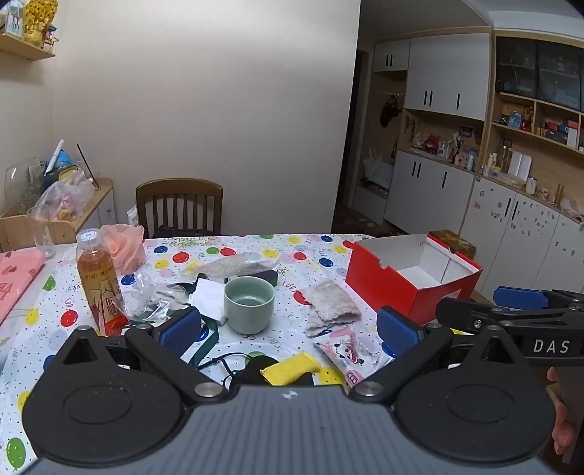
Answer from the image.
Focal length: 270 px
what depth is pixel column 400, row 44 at About 226.2 centimeters from the camera.
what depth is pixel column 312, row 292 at About 58.4 centimeters from the camera.
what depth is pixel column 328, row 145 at About 152.9 centimeters from the camera.
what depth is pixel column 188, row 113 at About 117.1 centimeters from the camera.
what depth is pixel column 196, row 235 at About 130.6 centimeters from the camera.
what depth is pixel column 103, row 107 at About 97.6 centimeters from the camera.
